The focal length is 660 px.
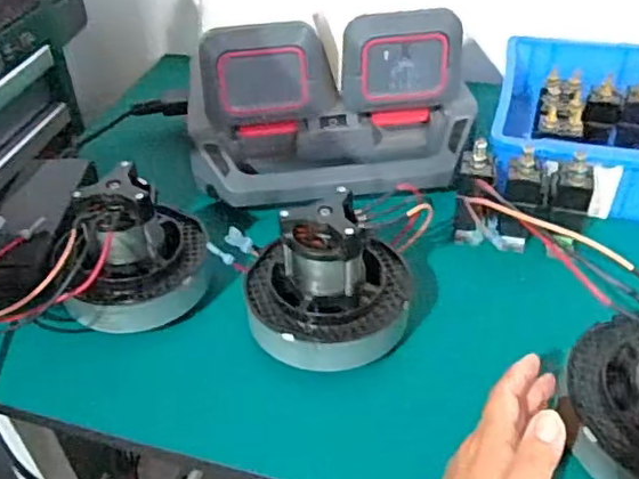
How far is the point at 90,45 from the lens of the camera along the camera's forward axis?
3.369 ft

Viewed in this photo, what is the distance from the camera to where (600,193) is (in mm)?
628

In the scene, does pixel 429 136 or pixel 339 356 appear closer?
pixel 339 356

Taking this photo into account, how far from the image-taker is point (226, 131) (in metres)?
0.636

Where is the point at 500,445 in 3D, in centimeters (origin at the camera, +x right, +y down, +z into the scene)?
(9.9, 11.4, 36.7)

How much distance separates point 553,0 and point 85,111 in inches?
29.79

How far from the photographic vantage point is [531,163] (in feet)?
1.889

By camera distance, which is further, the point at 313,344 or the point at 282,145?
the point at 282,145

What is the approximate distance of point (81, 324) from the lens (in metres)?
0.523

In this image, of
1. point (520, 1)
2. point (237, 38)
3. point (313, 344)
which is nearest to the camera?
point (313, 344)

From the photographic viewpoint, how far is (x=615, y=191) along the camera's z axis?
62.2 centimetres

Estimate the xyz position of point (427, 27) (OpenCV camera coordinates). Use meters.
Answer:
(0.096, -0.191, 0.607)

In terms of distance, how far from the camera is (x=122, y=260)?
0.515 meters

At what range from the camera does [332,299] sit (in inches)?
19.39

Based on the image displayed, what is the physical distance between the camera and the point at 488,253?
60.2cm

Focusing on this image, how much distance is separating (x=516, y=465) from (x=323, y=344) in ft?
0.535

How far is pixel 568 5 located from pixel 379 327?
2.628 ft

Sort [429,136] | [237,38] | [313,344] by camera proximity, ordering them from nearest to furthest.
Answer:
[313,344] → [237,38] → [429,136]

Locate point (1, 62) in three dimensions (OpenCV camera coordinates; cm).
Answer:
(-36.6, -20.3, 74.1)

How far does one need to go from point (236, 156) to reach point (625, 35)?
0.715 metres

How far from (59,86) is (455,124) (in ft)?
1.689

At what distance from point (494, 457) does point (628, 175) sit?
1.143ft
